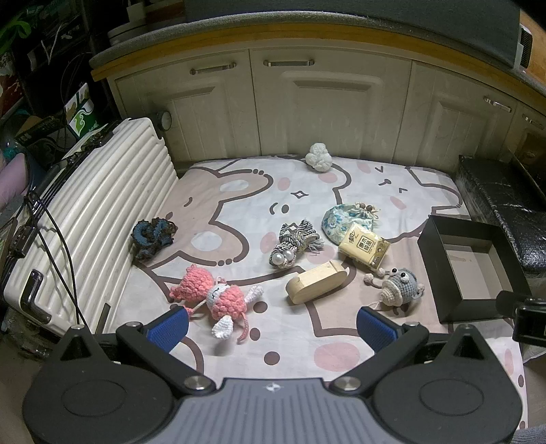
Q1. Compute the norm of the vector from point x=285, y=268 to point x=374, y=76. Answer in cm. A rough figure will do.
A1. About 46 centimetres.

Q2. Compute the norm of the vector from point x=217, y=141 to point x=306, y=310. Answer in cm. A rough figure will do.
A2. About 46 centimetres.

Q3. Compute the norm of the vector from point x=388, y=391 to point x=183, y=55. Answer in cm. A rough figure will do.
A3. About 59 centimetres.

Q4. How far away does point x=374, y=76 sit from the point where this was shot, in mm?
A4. Maybe 438 millimetres.

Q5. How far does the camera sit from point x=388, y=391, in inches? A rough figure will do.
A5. Point x=388, y=391 sits about 2 inches away.

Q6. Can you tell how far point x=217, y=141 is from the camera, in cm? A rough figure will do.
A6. Looks like 59 centimetres.

